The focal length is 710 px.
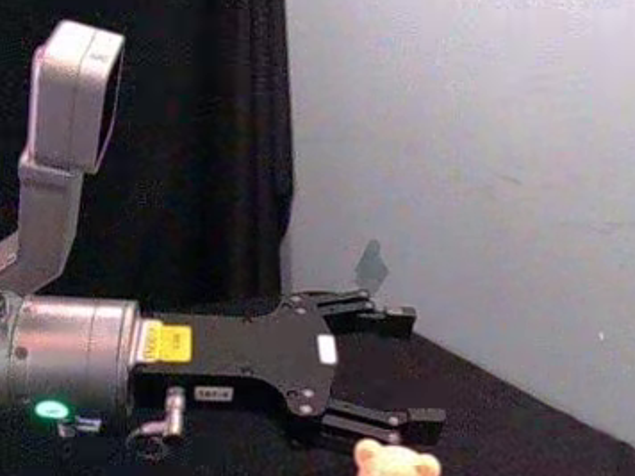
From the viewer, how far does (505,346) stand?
0.637m

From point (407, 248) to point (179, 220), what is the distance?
14.31 inches

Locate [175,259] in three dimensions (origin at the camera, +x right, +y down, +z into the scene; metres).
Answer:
(-0.195, 0.031, 0.989)

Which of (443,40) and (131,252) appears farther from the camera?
(131,252)

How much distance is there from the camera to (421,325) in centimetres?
75.3

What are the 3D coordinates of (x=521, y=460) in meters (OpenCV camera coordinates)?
(0.149, 0.163, 0.494)

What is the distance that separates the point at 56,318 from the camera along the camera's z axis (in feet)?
1.069

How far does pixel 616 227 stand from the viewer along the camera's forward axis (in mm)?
520

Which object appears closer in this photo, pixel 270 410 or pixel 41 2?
pixel 270 410

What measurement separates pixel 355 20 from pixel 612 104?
1.220 feet

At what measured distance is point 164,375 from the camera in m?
0.326

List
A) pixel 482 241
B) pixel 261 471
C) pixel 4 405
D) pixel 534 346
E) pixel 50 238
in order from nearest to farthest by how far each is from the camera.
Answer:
pixel 50 238 < pixel 4 405 < pixel 261 471 < pixel 534 346 < pixel 482 241

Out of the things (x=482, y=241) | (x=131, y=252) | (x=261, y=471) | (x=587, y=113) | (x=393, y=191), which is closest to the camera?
(x=261, y=471)

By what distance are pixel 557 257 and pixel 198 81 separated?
1.889 ft

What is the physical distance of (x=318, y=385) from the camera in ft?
1.078

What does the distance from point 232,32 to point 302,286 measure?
350 mm

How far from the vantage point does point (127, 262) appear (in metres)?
0.963

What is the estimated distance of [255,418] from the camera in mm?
556

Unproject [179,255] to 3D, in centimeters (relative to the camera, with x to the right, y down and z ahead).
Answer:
(-19.0, 2.6, 98.9)

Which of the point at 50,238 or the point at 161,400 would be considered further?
the point at 161,400

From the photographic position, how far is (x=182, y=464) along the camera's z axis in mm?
491

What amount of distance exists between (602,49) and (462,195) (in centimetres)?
19.7

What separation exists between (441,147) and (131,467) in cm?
41.4
